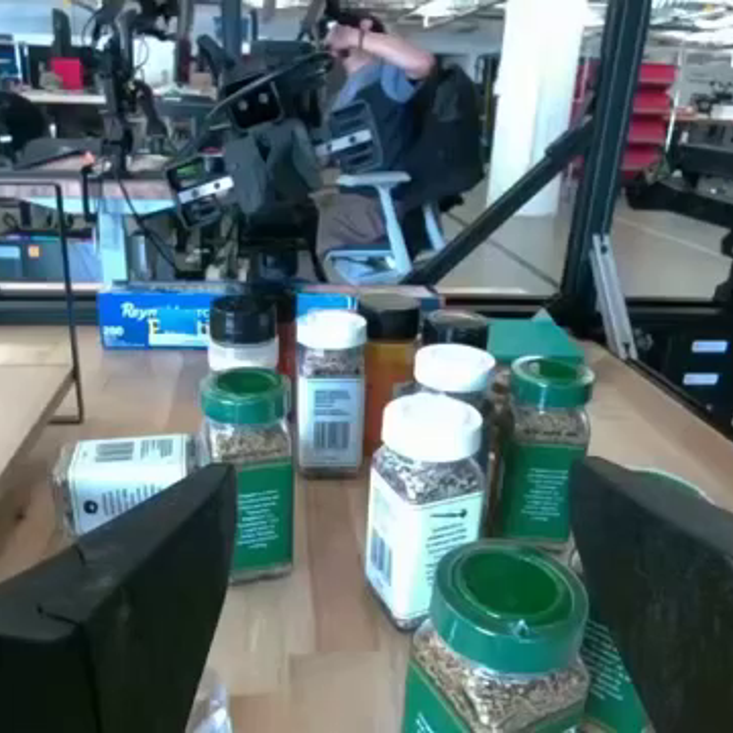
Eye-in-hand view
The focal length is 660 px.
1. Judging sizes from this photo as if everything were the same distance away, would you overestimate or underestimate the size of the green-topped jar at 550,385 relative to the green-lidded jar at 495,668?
underestimate
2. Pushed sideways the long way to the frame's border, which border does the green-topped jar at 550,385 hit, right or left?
left
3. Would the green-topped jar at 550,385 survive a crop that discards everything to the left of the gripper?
yes
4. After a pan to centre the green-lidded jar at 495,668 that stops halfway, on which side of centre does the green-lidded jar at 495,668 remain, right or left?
right
